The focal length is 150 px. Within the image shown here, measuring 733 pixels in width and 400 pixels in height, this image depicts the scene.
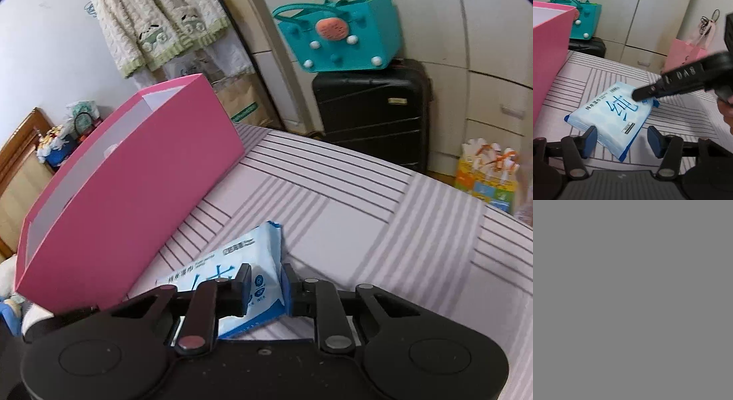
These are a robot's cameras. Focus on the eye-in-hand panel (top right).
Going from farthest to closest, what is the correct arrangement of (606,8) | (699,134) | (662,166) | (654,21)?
(654,21)
(606,8)
(699,134)
(662,166)

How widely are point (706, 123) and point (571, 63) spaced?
30.3cm

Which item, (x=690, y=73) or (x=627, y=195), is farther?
(x=690, y=73)

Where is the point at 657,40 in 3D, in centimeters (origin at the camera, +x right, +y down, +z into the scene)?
(18.2, -42.6, 102.8)

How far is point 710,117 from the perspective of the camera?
1.008 ft

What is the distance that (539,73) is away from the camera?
0.135m

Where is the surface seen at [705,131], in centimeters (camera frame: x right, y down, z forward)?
(13.7, 5.9, 26.0)

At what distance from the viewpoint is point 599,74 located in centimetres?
28.7

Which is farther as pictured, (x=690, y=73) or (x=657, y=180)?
(x=690, y=73)

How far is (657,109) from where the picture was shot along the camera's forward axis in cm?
26.2

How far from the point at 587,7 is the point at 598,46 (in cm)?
23.4

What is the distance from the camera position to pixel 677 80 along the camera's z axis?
0.147 m

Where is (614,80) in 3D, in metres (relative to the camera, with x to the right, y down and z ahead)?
(-0.035, -0.038, 0.290)

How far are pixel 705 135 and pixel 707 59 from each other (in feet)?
0.555

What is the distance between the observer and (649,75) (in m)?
0.366

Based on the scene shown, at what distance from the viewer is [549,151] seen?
8.3 cm

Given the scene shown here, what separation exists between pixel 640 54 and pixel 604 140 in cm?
99.4

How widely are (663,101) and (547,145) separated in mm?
239

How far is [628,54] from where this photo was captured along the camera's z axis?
1067 mm

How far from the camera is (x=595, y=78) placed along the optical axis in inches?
10.68

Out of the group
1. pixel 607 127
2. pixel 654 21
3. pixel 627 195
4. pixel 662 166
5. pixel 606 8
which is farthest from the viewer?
pixel 654 21

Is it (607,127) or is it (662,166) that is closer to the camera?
(662,166)

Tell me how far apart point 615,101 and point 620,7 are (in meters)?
0.867
